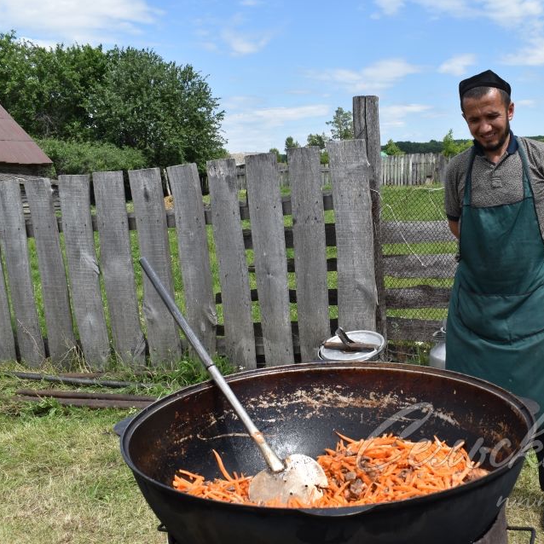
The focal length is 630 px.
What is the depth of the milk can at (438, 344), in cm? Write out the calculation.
Edge pixels: (443, 320), (442, 369)
True size ≈ 33.1 cm
Size in pixels = √((443 − 442)² + (369 − 320)²) = 49 px
Depth = focal length × true size ÷ size in pixels = 630 × 33.1 ÷ 49 = 425.6 cm
